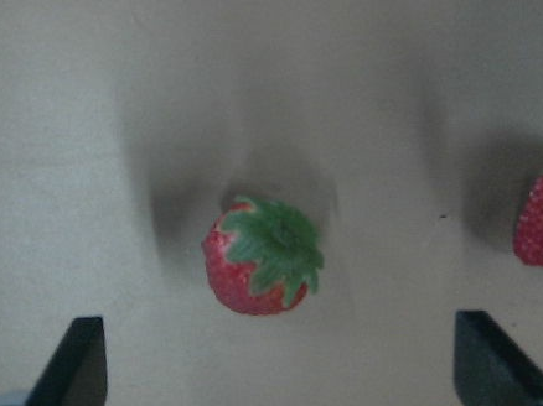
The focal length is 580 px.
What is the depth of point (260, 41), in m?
0.164
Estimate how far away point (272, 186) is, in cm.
17.3
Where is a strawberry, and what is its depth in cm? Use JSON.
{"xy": [264, 260], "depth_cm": 15.0}
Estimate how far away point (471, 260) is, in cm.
17.8
